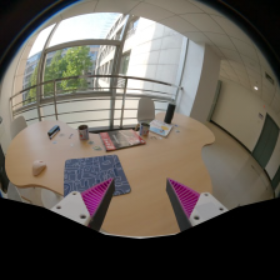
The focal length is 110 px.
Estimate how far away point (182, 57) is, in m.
2.034
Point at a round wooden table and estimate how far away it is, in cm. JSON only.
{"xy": [150, 163], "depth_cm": 60.0}
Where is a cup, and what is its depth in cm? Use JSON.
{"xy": [84, 131], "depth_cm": 62.9}
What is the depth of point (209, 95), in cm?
229.2
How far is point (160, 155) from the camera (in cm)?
67.2
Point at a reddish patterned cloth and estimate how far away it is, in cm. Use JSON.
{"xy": [123, 139], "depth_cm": 74.3}
